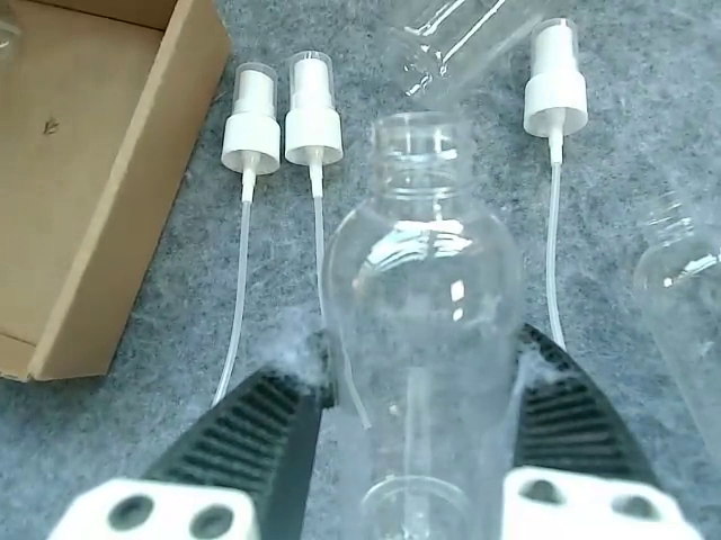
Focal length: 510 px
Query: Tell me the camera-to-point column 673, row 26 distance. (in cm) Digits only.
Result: 20.8
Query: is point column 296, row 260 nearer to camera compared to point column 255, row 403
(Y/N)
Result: N
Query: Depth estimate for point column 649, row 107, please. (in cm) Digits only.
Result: 20.4
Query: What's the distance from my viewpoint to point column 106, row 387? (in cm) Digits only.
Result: 20.3
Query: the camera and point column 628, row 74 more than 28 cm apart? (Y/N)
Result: N
